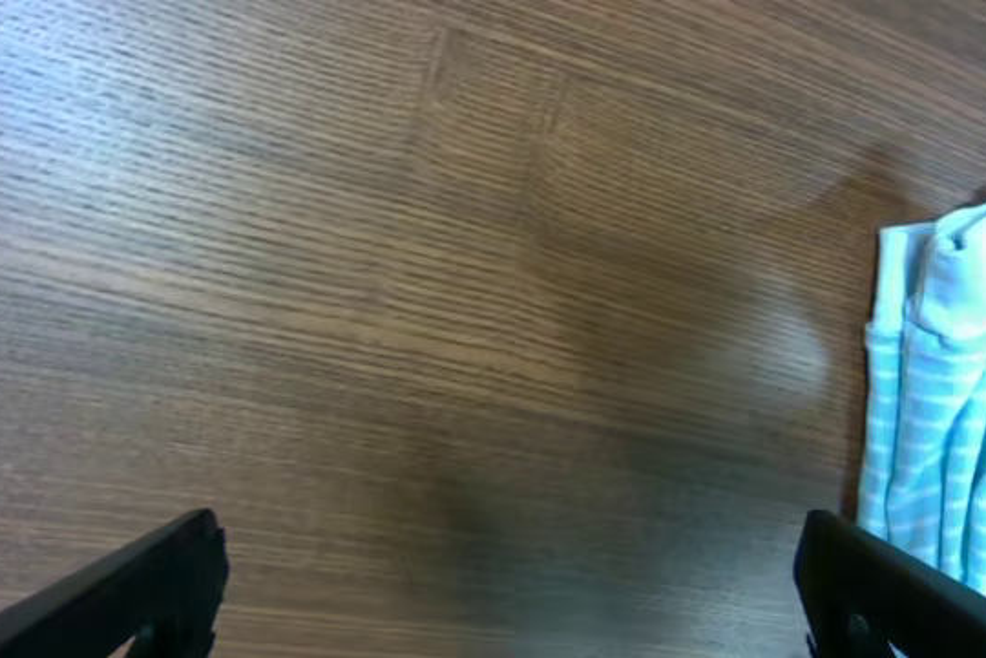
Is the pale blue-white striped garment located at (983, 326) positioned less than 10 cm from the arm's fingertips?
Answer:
Nope.
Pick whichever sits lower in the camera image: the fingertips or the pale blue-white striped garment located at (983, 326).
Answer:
The fingertips.
